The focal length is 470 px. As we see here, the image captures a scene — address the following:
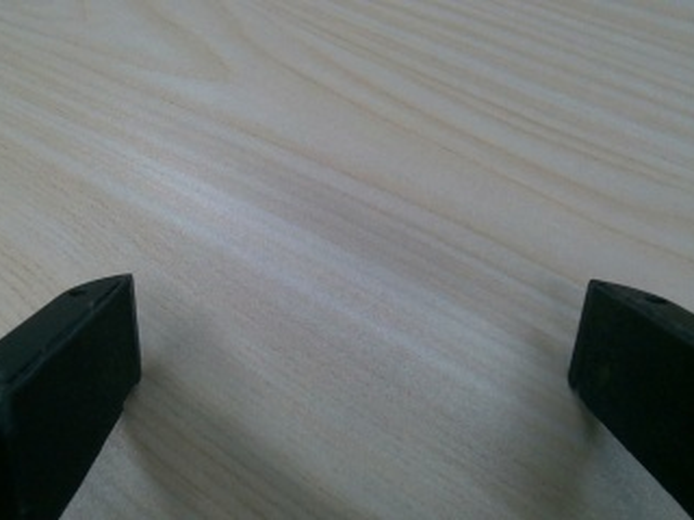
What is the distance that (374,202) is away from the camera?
11.9cm

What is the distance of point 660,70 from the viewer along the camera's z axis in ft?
0.484

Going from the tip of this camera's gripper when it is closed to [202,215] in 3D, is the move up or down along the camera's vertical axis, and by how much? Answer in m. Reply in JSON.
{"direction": "up", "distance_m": 0.019}

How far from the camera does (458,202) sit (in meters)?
0.121

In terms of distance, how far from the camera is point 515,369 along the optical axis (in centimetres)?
10.2

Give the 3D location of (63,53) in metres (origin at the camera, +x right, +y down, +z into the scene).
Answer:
(-0.086, -0.063, 0.135)

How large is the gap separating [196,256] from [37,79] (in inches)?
3.11

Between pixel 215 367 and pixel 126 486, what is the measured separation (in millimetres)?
27

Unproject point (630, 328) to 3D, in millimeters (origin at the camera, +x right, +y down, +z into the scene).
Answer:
(45, 11, 78)

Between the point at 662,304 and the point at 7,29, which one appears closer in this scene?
the point at 662,304

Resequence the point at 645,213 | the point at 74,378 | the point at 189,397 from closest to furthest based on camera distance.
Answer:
the point at 74,378 → the point at 189,397 → the point at 645,213

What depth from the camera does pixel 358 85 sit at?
13.7cm

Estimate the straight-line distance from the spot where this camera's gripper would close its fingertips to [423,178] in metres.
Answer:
0.038

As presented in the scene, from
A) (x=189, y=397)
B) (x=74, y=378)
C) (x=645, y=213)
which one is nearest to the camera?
(x=74, y=378)

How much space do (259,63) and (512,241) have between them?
8.8 cm

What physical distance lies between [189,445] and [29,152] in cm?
8.9

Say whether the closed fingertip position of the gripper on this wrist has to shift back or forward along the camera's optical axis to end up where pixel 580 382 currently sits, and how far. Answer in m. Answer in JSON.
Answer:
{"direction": "back", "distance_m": 0.017}

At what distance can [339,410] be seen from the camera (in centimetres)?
9.5

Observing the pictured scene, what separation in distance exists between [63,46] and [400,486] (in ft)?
0.501

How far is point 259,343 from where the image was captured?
0.100 m

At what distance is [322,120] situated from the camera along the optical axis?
13.0cm

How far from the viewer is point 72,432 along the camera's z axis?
6.1cm

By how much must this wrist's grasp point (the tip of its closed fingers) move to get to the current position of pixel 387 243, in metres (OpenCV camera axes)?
(0.010, -0.012, 0.001)

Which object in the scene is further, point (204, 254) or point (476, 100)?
point (476, 100)

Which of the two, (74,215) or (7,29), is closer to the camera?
(74,215)

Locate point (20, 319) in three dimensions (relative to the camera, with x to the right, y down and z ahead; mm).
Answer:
(-72, 13, 97)

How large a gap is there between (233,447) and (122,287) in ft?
0.128
